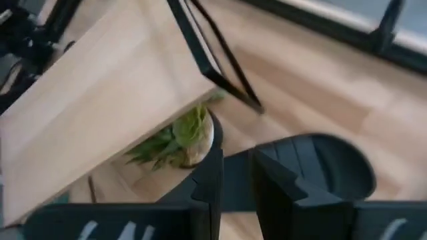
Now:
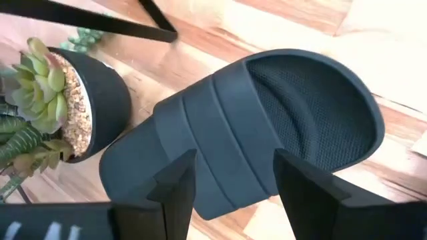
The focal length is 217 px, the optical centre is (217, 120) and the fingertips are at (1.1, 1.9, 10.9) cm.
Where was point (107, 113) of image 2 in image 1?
[217, 144]
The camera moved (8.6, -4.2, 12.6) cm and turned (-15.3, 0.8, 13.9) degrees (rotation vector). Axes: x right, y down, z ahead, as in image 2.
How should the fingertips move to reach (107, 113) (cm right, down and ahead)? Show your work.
In image 1: (217, 144)
Lens distortion: small
With the camera's turn undone = (217, 144) rotated by (15.3, -0.8, -13.9) degrees = (213, 86)
Shift in x = 213 - 107 = 106 px
Pixels from centre = 213 - 217 = -4 px
Depth = (focal length * move right - pixels from centre * move ahead) / shift = (217 * 8.6 - (-4) * 12.6) / 106 = (1866.2 - (-50.4)) / 106 = 1916.6 / 106 = 18.1 cm
Right of the camera = (x - centre x) * depth / focal length = (107 - 217) * 18.1 / 217 = -9.2 cm
Down from the camera = (y - centre y) * depth / focal length = (113 - 120) * 18.1 / 217 = -0.6 cm
From the fingertips = (right, down, depth) - fingertips = (-9.2, -0.6, 18.1) - (1.1, 1.9, 10.9) = (-10.3, -2.5, 7.2) cm
Is that point where the fingertips would close? no
